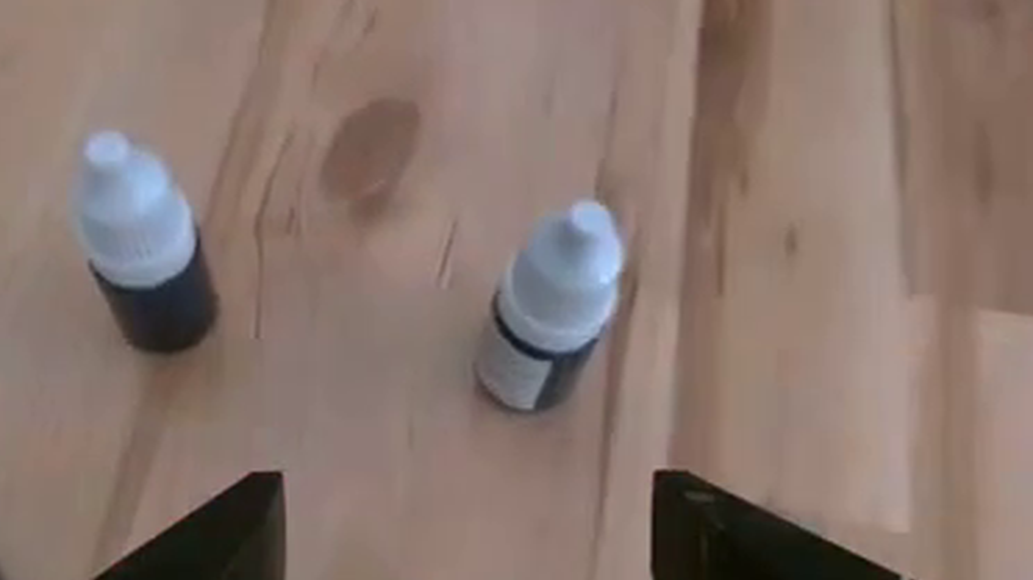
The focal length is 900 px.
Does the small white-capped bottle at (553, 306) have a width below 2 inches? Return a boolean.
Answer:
True
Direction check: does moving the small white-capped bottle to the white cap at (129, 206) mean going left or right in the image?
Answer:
Left.
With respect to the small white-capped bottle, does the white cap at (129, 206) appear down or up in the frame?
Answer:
Up.
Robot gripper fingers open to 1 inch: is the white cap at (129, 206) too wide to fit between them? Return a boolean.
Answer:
False
